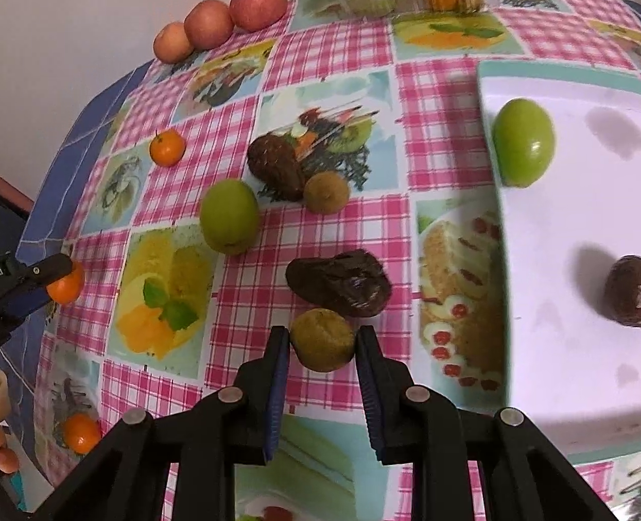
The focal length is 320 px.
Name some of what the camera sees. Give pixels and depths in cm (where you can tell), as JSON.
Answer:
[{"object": "dark wrinkled fruit", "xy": [635, 291]}, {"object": "green plum", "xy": [523, 141], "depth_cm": 12.9}, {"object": "small rough brown-green fruit", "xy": [323, 338], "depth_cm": 11.2}]

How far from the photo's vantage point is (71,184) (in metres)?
0.373

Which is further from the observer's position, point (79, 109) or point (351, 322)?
point (79, 109)

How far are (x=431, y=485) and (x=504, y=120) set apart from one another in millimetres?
166

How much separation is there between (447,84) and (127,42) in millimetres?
583

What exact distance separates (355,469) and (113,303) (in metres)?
0.236

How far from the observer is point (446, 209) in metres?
0.167

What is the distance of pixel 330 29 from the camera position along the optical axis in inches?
10.78

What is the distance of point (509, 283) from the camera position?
117 mm

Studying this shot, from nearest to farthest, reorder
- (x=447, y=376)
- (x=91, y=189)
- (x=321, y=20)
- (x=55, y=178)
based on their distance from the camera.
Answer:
(x=447, y=376) < (x=321, y=20) < (x=91, y=189) < (x=55, y=178)

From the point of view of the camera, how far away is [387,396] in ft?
0.255

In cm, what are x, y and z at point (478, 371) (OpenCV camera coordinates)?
(7.7, 5.4, 13.3)

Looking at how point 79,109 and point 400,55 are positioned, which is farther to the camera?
point 79,109

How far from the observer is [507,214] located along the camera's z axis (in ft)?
0.491

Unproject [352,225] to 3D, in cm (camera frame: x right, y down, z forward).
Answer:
(1.9, -2.1, 18.4)

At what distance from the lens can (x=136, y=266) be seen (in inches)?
9.39

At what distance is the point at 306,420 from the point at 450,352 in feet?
0.268

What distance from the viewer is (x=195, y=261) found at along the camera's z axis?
0.710 ft
